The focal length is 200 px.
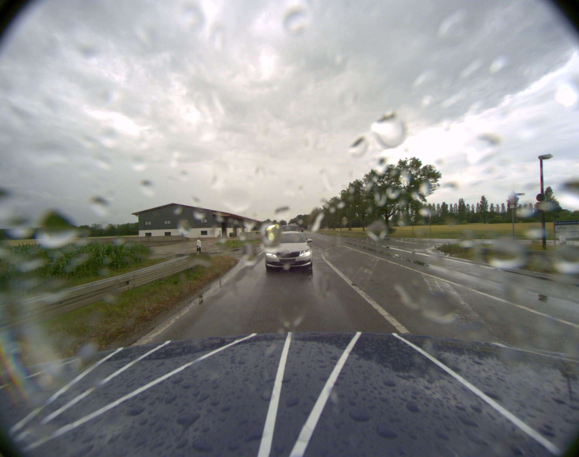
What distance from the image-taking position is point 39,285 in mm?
8214

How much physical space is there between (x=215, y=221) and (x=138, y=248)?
48.3 meters

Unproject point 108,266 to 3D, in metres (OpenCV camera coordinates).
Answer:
(-10.04, 1.96, 11.19)

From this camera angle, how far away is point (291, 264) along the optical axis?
6.99 metres

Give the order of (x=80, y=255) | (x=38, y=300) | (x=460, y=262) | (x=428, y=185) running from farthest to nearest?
(x=428, y=185) → (x=80, y=255) → (x=460, y=262) → (x=38, y=300)

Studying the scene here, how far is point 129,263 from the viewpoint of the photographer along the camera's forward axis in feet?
41.7

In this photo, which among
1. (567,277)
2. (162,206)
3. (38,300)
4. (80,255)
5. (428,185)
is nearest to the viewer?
(567,277)

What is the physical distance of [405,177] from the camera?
34.8 metres

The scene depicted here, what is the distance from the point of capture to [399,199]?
97.9 feet

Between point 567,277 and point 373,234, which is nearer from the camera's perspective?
point 567,277

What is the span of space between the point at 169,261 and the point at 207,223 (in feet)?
159

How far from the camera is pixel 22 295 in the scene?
766 centimetres

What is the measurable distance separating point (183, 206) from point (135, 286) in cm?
6298

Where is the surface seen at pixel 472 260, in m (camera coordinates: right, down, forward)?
(8.21, 1.33, 9.18)

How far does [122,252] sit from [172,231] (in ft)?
177

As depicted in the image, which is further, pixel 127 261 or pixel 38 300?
pixel 127 261

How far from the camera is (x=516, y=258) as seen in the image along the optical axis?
7.92m

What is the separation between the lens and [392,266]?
8153 millimetres

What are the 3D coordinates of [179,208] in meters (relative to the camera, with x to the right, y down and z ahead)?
(-32.86, -6.68, 59.82)

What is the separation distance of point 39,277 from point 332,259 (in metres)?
12.5

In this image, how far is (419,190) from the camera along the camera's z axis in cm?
3175

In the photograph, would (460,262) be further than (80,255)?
No

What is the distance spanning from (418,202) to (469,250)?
21.8 metres
